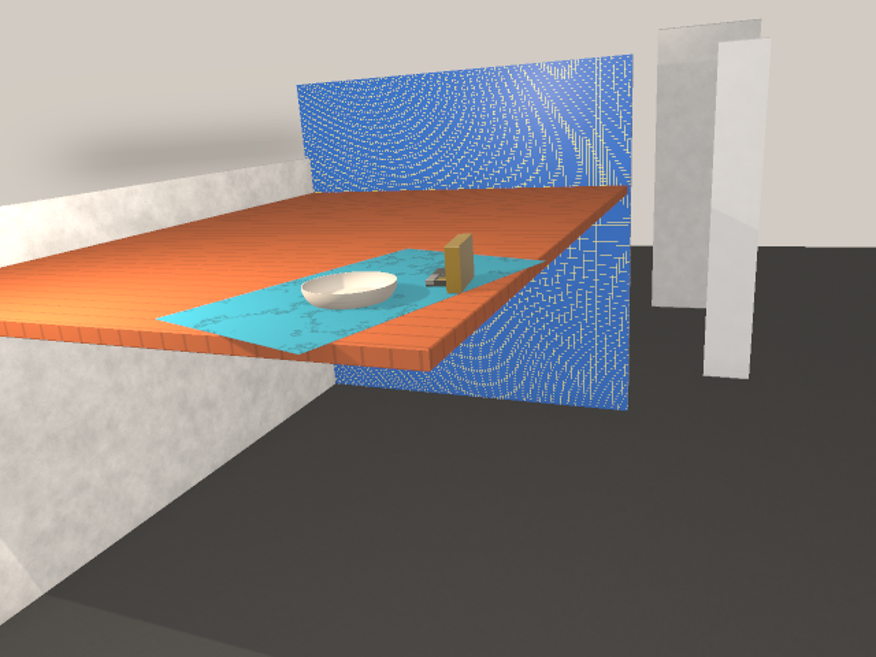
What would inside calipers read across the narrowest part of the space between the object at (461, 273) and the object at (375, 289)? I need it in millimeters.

75 millimetres

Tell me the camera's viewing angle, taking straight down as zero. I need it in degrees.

73°

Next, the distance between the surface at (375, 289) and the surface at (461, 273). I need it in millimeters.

139 millimetres

